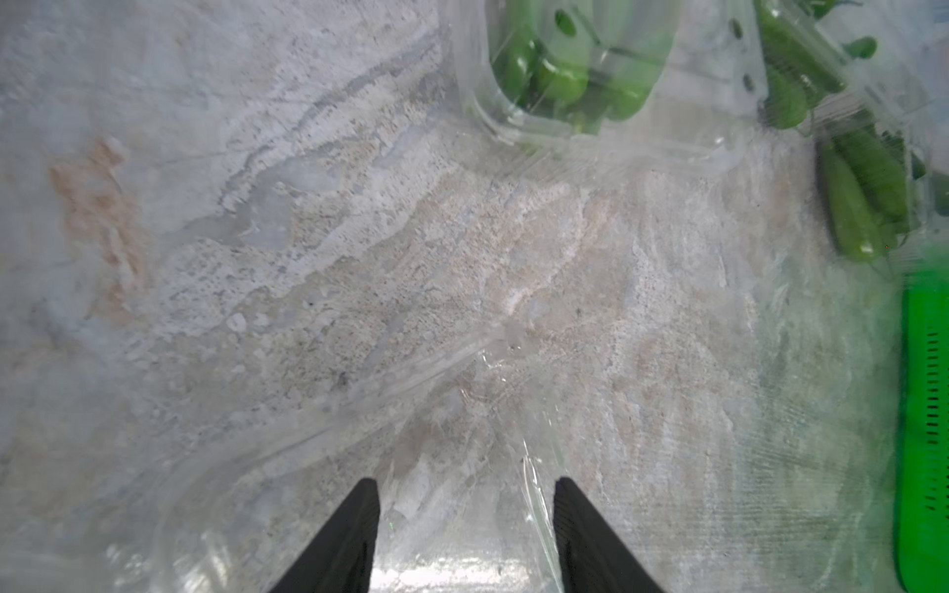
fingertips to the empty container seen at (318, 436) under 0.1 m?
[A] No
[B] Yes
B
